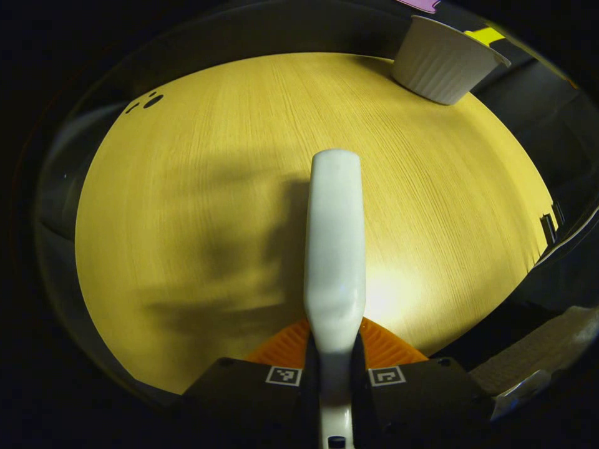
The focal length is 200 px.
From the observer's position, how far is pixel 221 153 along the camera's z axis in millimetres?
200

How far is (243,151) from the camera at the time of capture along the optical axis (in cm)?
20.0

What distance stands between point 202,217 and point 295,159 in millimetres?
115

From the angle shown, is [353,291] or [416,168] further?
[416,168]

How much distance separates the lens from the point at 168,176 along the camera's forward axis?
0.192m

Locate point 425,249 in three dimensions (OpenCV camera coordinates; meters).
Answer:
(0.130, 0.029, 0.176)

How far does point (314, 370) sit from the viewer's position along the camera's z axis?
3.08 inches

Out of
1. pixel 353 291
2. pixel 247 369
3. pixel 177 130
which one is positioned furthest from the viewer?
pixel 177 130

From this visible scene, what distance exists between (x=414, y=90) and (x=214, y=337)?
1.703ft

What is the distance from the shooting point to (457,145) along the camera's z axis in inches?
8.72

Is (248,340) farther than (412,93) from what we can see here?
No

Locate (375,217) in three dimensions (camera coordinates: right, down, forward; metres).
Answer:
(0.074, -0.008, 0.185)

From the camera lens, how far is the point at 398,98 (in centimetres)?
24.6

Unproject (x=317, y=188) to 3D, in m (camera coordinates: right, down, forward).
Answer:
(0.011, -0.026, 0.123)

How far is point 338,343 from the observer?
0.296 feet

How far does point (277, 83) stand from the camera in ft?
0.788

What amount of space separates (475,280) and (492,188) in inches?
7.05

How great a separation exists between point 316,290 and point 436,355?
20.2 centimetres

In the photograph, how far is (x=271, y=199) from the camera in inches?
7.37

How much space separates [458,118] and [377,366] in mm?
459

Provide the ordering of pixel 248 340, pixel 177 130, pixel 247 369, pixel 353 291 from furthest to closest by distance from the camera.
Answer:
pixel 177 130 → pixel 248 340 → pixel 353 291 → pixel 247 369

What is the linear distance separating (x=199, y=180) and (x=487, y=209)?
14.79 inches

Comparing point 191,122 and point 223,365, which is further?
point 191,122
